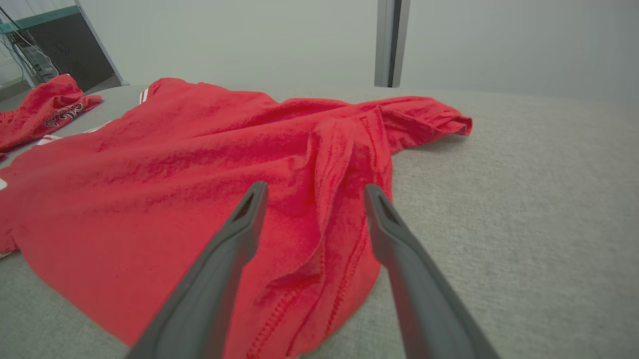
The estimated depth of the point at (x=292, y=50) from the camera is 65.5 centimeters.
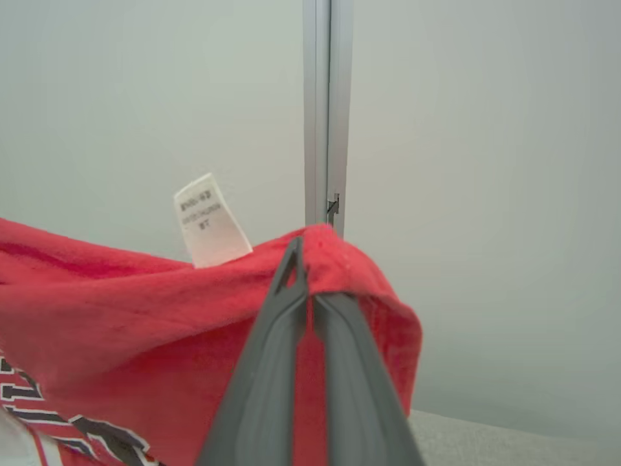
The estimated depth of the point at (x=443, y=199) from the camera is 47.4 centimeters.
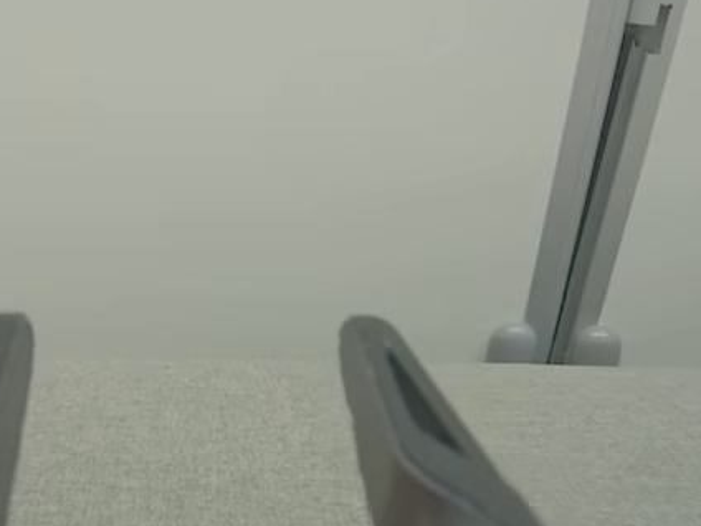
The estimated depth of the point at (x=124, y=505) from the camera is 28.1 centimeters.
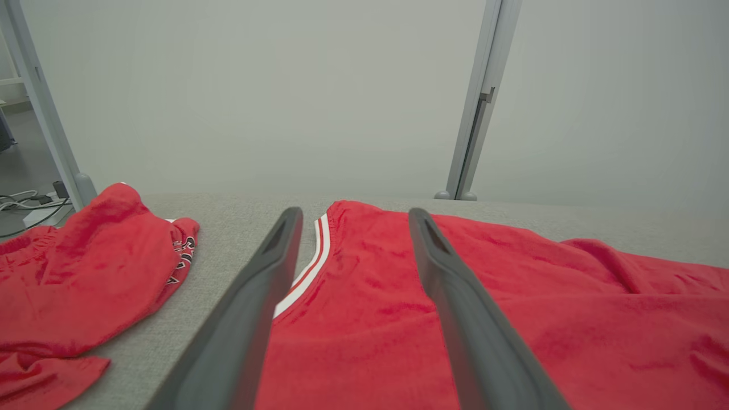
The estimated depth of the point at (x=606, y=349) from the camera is 19.4 centimeters.
